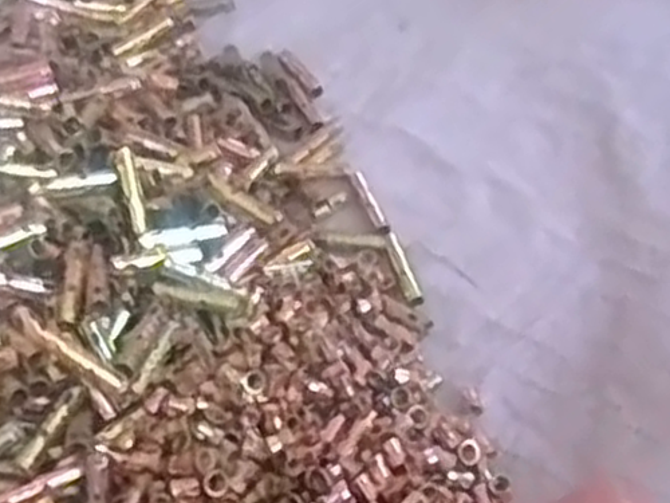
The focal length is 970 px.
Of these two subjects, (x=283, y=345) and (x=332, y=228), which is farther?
(x=332, y=228)

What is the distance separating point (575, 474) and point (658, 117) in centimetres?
19.8

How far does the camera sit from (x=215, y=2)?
0.595 meters

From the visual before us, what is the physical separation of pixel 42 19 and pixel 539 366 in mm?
303

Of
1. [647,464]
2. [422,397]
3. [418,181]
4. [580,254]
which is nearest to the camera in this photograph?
[647,464]

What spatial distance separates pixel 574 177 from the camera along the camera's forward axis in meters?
0.470

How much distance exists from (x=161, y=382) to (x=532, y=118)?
233mm

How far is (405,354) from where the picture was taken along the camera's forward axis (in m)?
0.422

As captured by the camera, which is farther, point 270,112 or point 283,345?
point 270,112

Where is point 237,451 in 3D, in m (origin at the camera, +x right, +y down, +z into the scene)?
(-0.037, 0.078, 0.384)

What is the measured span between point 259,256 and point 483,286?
0.103 metres

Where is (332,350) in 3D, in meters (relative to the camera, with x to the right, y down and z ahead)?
(-0.001, 0.042, 0.414)

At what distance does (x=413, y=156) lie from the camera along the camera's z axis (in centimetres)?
50.4

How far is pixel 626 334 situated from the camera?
0.413m

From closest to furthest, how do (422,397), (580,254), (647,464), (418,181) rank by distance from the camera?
(647,464) → (422,397) → (580,254) → (418,181)

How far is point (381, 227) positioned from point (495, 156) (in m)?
0.072

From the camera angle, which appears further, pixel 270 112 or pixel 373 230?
pixel 270 112

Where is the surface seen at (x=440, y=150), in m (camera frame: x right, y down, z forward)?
(0.055, -0.052, 0.501)

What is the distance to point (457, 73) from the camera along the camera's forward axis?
53.2 cm

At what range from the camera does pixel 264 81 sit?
54.1 centimetres

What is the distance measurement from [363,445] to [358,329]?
2.10 inches

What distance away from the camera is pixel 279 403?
403mm

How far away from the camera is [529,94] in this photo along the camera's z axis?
51.0 cm
